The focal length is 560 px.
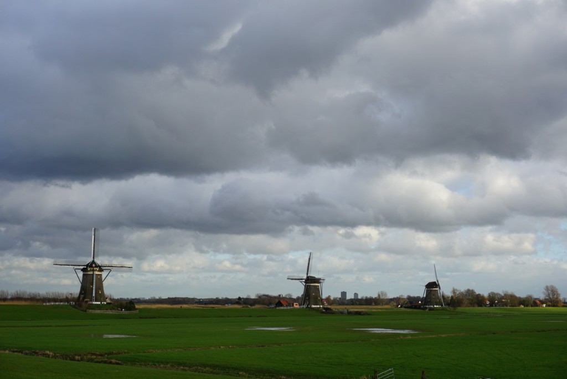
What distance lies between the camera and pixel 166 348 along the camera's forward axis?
150 feet

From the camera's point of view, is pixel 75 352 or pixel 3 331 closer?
pixel 75 352

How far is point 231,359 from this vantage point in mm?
38531

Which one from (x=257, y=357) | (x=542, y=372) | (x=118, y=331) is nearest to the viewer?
(x=542, y=372)

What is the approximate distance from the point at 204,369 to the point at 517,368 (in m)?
19.4

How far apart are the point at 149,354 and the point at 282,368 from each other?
11.8 metres

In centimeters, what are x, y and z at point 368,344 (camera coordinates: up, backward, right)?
(-1365, -4931, 747)

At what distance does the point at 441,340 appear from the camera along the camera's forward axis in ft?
177

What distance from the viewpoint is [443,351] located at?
43.8 m

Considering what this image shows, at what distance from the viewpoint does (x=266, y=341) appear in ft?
175

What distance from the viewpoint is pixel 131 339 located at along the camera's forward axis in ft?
172

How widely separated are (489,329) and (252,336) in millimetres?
33566

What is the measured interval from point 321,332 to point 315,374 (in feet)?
109

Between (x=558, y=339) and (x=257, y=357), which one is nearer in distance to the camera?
(x=257, y=357)

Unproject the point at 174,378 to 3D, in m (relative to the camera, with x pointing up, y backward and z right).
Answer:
(-9.66, -28.75, -5.58)

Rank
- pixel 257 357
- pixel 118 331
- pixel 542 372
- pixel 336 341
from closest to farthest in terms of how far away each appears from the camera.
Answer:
pixel 542 372 < pixel 257 357 < pixel 336 341 < pixel 118 331

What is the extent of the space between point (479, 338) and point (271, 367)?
101 ft

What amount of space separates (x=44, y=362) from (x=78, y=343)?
1488 cm

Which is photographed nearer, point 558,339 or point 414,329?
point 558,339

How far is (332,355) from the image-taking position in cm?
4119

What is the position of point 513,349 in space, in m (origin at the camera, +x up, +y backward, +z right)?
(-13.15, -46.19, 18.90)

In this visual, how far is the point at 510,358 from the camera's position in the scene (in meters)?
39.9

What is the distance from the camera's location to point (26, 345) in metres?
45.2
